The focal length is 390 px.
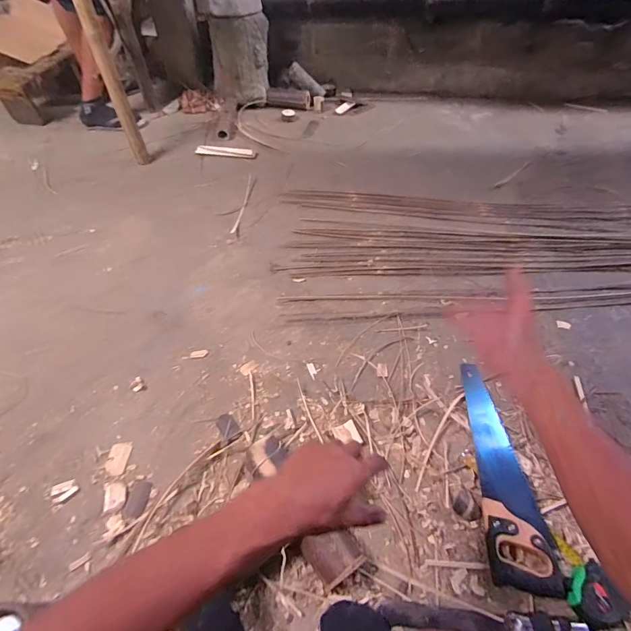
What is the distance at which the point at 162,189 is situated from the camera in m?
1.440

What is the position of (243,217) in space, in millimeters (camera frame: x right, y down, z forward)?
(-244, -334, 1342)

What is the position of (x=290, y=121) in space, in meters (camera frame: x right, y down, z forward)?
(-0.110, -0.872, 1.767)

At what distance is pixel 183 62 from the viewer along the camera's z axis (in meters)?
1.854

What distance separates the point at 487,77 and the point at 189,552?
2.258 meters

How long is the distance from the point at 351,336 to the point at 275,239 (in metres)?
0.448

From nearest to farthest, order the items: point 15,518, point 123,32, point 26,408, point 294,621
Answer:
point 294,621
point 15,518
point 26,408
point 123,32

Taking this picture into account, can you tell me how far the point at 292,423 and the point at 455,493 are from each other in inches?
14.07

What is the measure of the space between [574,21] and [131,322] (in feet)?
6.793

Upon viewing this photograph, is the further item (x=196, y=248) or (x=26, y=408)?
(x=196, y=248)

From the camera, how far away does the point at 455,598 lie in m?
0.665

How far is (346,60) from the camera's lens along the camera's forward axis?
1890 mm

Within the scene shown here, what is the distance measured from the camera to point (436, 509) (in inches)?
29.94

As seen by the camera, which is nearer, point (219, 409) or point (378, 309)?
point (219, 409)

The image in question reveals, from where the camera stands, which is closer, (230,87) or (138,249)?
(138,249)

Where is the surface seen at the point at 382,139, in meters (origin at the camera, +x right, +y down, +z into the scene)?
(0.263, -0.692, 1.548)

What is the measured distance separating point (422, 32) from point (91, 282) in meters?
1.832

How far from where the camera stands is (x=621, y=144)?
1695mm

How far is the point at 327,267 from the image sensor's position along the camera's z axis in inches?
46.46

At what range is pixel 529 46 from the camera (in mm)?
1741

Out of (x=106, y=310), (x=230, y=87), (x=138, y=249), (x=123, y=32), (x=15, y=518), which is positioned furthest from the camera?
(x=230, y=87)

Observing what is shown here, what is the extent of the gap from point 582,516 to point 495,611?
38.1cm

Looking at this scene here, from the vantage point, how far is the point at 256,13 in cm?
164.4
